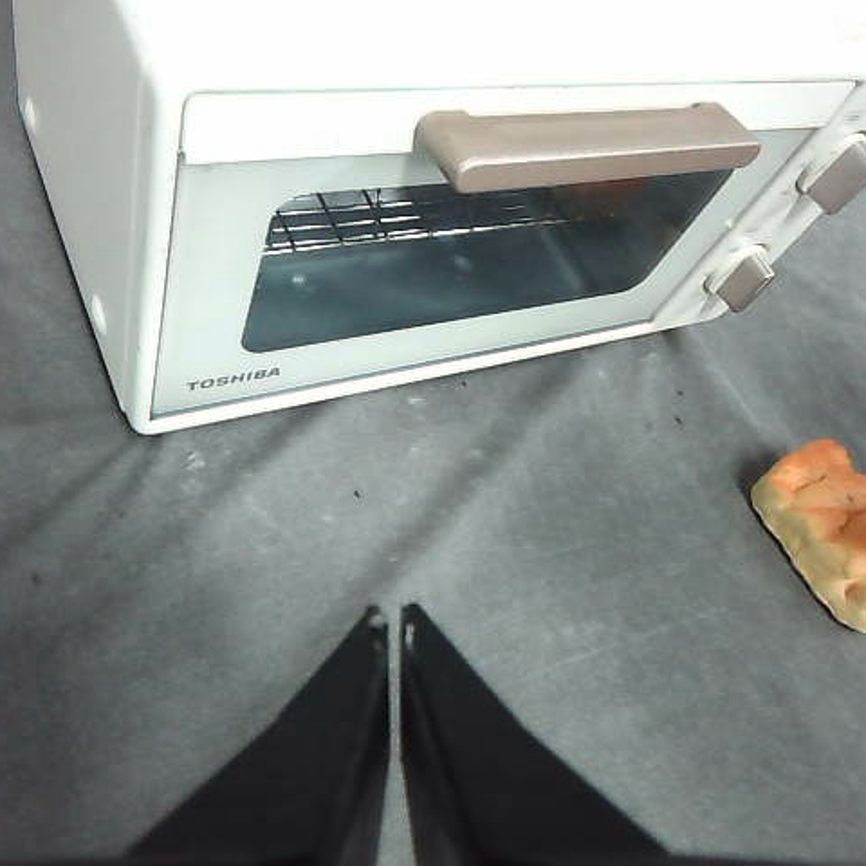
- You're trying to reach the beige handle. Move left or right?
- Right.
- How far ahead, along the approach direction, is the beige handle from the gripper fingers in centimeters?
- 17.0 cm.
